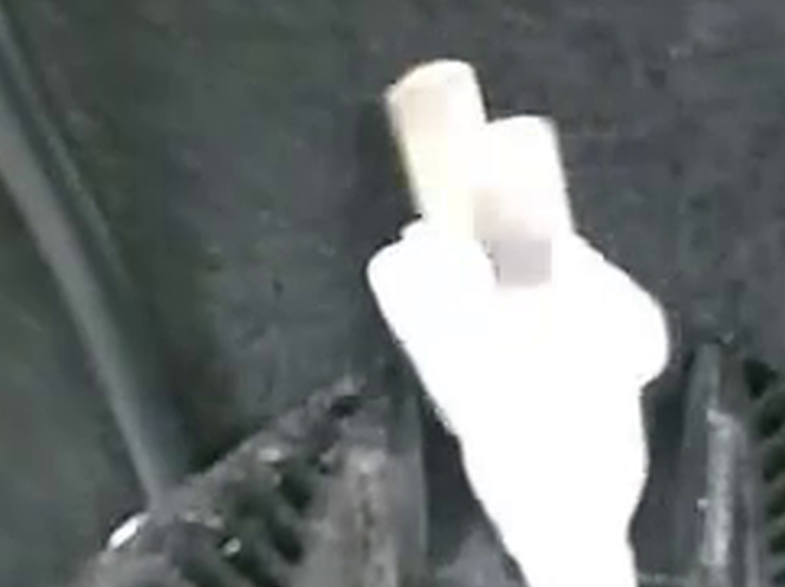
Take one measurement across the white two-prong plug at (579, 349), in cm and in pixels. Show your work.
Actual size: about 1.9 cm
Edge pixels: (441, 419), (659, 310)
Size in the image = sqrt((659 - 441)^2 + (419 - 310)^2) = 244 px
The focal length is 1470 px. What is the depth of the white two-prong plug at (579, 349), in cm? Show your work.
Distance = focal length * actual size / size in the image = 1470 * 1.9 / 244 = 11.4 cm
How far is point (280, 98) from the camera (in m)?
0.107
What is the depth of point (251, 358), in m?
0.113
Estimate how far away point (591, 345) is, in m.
0.113
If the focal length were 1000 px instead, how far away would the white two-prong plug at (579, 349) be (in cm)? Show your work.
Distance = focal length * actual size / size in the image = 1000 * 1.9 / 244 = 7.8 cm
